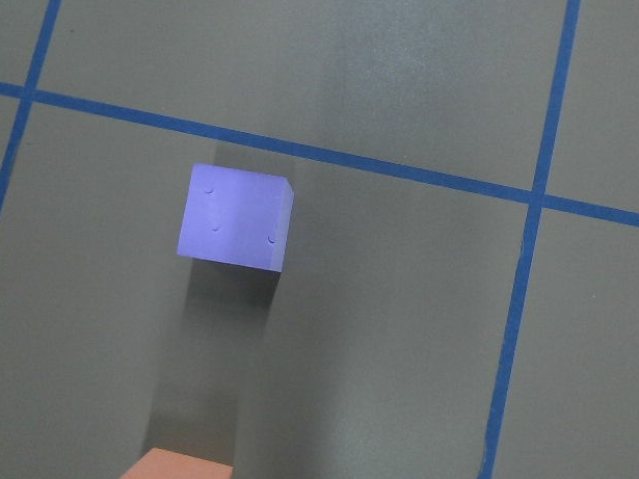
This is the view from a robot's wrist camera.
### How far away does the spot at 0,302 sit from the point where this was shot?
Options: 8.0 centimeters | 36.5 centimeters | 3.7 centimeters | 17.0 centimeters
36.5 centimeters

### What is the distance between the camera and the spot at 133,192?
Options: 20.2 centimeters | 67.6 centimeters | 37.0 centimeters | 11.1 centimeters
37.0 centimeters

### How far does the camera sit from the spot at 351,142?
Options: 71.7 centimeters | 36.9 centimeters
36.9 centimeters

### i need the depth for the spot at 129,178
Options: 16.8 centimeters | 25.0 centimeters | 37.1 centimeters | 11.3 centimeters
37.1 centimeters

